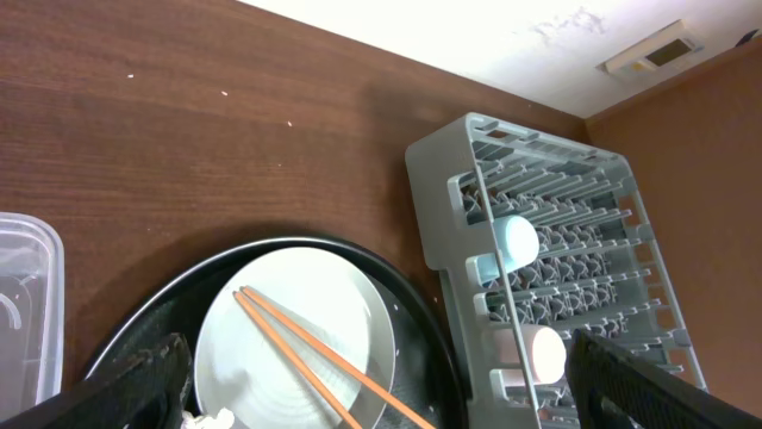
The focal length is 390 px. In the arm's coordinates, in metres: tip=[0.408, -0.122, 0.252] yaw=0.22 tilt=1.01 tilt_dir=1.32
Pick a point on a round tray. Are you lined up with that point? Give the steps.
Round tray: pixel (173, 311)
Spot straight below the gripper: (179, 367)
Error right in the picture ≈ -0.012 m
Error up in the picture ≈ 0.041 m
Picture right, in the arm's axes = (cos(yaw), sin(yaw)) = (cos(0.22), sin(0.22)) = (0.976, 0.218)
Picture up, in the arm's axes = (-sin(yaw), cos(yaw)) = (-0.218, 0.976)
Move = error right * picture right + error up * picture up = -0.012 * (0.976, 0.218) + 0.041 * (-0.218, 0.976) = (-0.021, 0.037) m
Target = tip + move = (0.408, -0.122) + (-0.021, 0.037) = (0.387, -0.085) m
Distance to move = sqrt((-0.021)^2 + 0.037^2) = 0.043 m
Lined up (within 0.02 m)? 0.043 >= 0.02, so no
